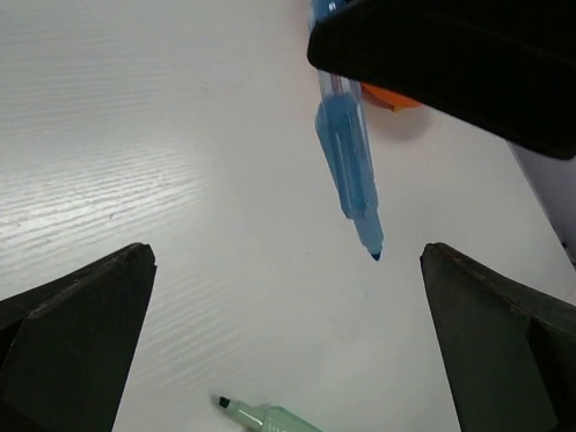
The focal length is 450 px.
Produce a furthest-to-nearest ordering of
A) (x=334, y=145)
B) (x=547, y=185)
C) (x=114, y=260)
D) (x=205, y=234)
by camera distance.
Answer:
(x=547, y=185)
(x=205, y=234)
(x=334, y=145)
(x=114, y=260)

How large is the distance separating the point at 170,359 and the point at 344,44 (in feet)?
0.713

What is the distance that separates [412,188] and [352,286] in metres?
0.141

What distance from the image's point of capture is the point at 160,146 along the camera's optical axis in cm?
31.8

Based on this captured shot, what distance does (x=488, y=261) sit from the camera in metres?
0.489

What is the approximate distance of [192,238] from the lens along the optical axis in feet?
1.013

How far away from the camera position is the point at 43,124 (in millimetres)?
278

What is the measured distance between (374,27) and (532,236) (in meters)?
0.526

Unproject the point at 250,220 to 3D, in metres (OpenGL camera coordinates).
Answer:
(-0.027, -0.003, -0.339)

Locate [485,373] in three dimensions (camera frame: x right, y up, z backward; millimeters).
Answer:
(44, -35, -101)

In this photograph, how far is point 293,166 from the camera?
14.94 inches

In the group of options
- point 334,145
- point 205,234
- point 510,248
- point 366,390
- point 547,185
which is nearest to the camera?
point 334,145

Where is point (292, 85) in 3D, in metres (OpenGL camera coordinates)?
(0.004, 0.120, -0.410)

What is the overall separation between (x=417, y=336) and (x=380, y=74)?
31.4 cm

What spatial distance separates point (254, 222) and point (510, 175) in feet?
1.320

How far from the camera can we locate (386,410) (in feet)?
1.151

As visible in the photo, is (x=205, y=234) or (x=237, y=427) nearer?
(x=237, y=427)

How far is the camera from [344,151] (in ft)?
0.533

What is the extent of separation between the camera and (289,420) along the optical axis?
0.295m

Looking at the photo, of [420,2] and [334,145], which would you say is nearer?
[420,2]

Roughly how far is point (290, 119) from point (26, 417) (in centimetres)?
33.5

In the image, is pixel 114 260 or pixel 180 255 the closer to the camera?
pixel 114 260

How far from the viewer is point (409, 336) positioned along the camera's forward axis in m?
0.389
